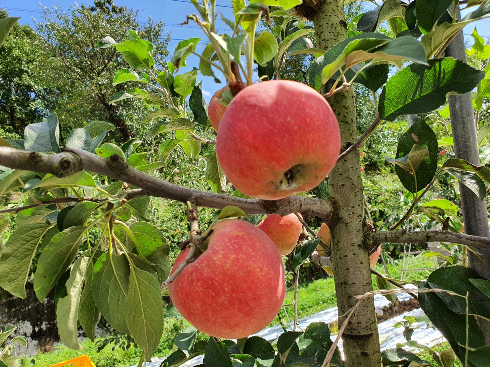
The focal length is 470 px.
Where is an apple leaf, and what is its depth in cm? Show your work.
Position in the image: (425, 87)
Edges: (379, 104), (481, 71)
Apparent size = √((481 − 379)² + (104 − 71)²) = 107 px
Actual size ≈ 8.1 cm
Distance from the camera = focal length × actual size ÷ apparent size = 470 × 8.1 ÷ 107 = 35.6 cm
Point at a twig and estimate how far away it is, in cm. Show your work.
Position in the image: (296, 299)
Edges: (294, 330), (298, 266)
Apparent size = √((298 − 294)² + (330 − 266)²) = 64 px
Actual size ≈ 7.2 cm
Distance from the camera = focal length × actual size ÷ apparent size = 470 × 7.2 ÷ 64 = 52.9 cm
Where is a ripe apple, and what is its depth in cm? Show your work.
Position in the image: (278, 140)
Edges: (223, 169), (332, 110)
Apparent size = √((332 − 223)² + (169 − 110)²) = 124 px
Actual size ≈ 7.4 cm
Distance from the camera = focal length × actual size ÷ apparent size = 470 × 7.4 ÷ 124 = 28.0 cm
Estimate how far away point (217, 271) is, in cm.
30.5
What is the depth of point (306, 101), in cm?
28.5
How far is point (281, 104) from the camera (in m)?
0.280
